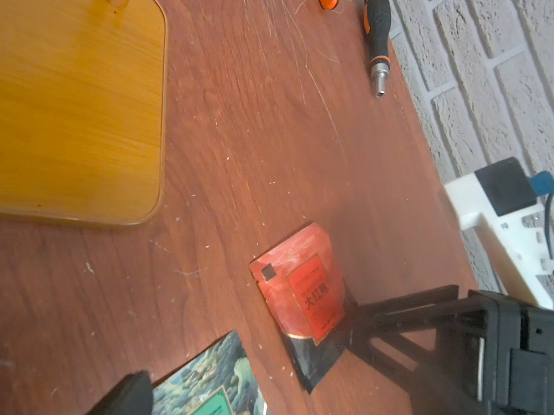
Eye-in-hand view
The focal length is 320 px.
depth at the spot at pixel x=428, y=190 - 437 mm
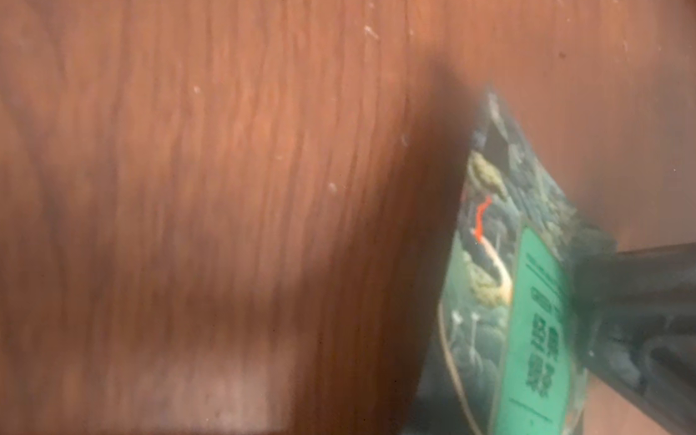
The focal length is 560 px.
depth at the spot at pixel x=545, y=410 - 111 mm
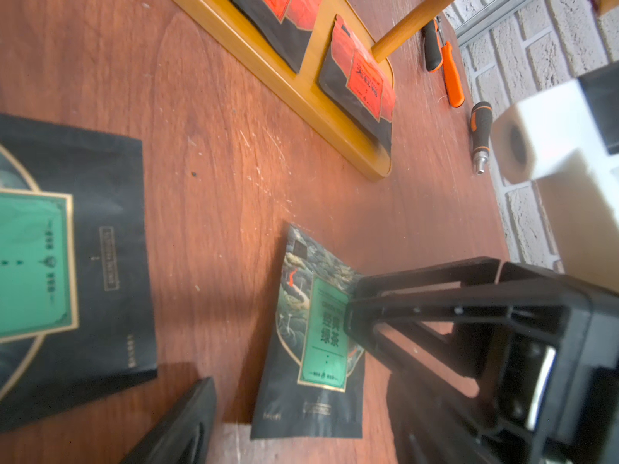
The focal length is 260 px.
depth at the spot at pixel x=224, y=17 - 129 mm
